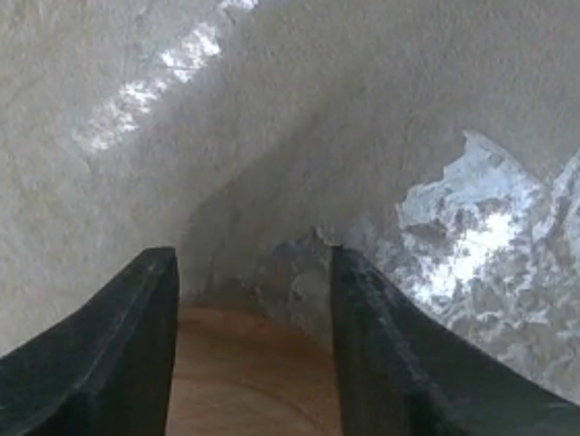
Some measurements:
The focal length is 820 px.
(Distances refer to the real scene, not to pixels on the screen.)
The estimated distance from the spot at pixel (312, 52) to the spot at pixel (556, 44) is 4.5 centimetres.
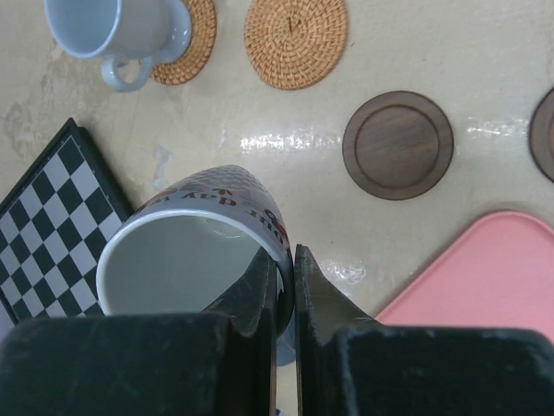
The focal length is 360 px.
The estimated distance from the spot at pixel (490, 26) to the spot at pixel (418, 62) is 5.4 centimetres.
